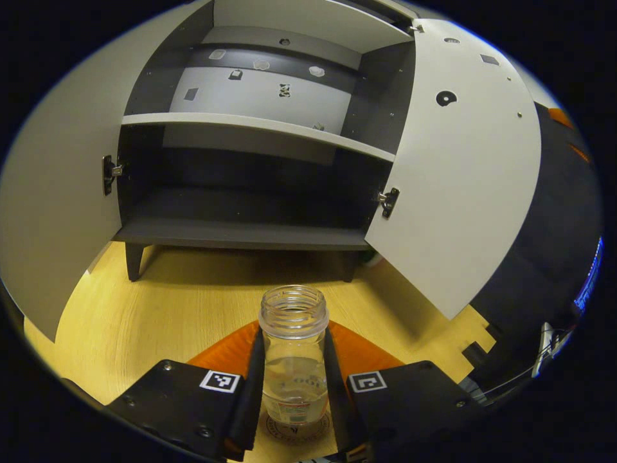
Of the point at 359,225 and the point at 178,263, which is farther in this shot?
the point at 359,225

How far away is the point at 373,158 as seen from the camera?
0.403m

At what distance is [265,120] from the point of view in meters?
0.232

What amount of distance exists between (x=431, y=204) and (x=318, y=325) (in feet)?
0.875

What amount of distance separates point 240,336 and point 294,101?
587 mm

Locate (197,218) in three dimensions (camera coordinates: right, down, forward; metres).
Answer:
(-0.191, -0.027, 0.318)

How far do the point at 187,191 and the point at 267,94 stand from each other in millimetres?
354

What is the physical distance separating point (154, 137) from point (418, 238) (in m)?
0.573

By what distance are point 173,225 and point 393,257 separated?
14.72 inches

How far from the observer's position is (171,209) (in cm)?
32.1

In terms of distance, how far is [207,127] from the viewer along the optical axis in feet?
1.342

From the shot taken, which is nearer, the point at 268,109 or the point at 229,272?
the point at 229,272

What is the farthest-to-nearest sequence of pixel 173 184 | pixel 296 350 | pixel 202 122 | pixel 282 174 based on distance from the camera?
pixel 282 174, pixel 173 184, pixel 202 122, pixel 296 350

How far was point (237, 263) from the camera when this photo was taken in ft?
1.368

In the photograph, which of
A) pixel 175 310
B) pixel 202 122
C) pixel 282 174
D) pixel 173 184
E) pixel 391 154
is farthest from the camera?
pixel 282 174

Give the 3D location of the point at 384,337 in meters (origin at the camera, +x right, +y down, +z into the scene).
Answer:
(0.150, 0.229, 0.328)

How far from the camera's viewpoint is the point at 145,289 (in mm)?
272

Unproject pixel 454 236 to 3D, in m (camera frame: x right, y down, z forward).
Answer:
(0.204, 0.007, 0.235)

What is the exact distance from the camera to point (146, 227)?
9.91 inches

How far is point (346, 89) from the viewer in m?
0.463

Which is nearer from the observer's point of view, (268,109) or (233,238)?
(233,238)

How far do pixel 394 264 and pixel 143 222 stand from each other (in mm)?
433

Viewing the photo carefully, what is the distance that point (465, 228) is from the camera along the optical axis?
0.716 ft
